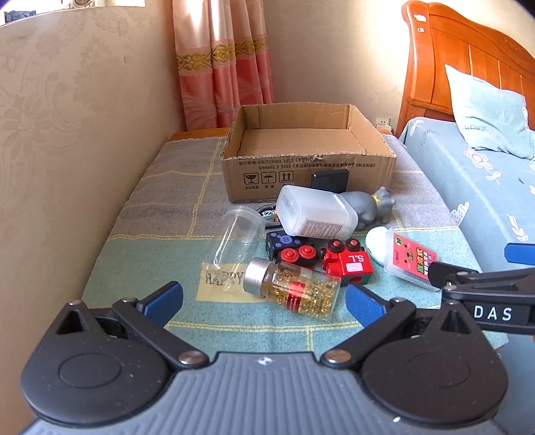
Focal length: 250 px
<question>Relative to the white plastic bottle, is the cardboard box seen at (276, 145) farther from or closer to the camera?</question>
<answer>farther</answer>
<question>To get the cardboard box seen at (276, 145) to the white plastic bottle, which way does it have to go in the frame: down or up?</question>
<answer>down</answer>
